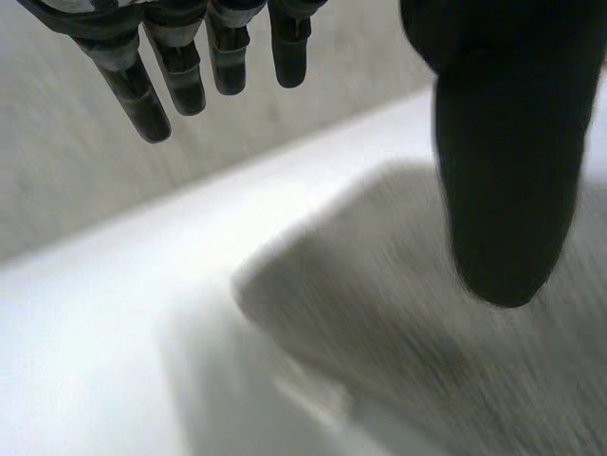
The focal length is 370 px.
Checking the point at (143, 378) against the point at (413, 114), the farther from the camera turns out to be the point at (413, 114).
Comparing the point at (208, 309) with the point at (417, 110), the object at greater depth is the point at (417, 110).
Weighing the point at (132, 422) against the point at (239, 268) for camera distance, the nearer is the point at (132, 422).
The Euclidean distance from the point at (132, 422) to the point at (25, 121) measures 48.2 centimeters.
The camera sees the point at (25, 121) at a depth of 52.9 centimeters.
